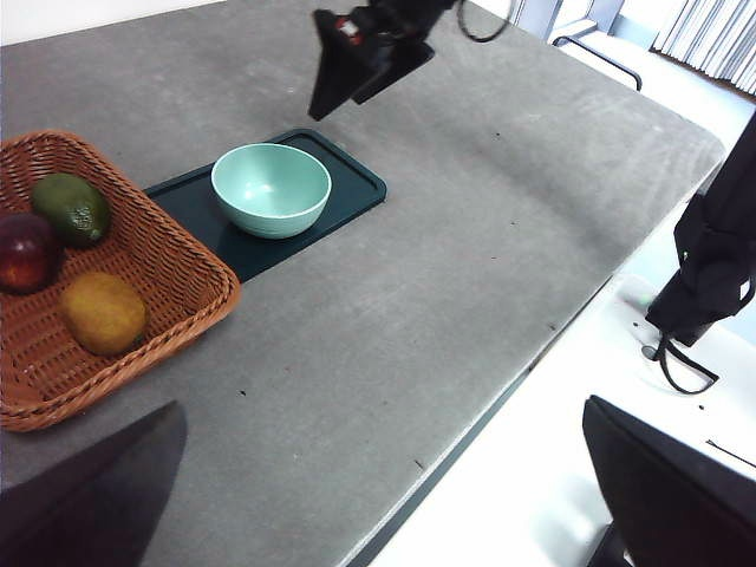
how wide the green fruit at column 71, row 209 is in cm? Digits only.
5.1
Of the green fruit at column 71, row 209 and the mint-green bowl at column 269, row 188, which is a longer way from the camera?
mint-green bowl
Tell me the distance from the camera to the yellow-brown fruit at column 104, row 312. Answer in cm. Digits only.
42.0
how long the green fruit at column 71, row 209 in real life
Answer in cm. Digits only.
7.4
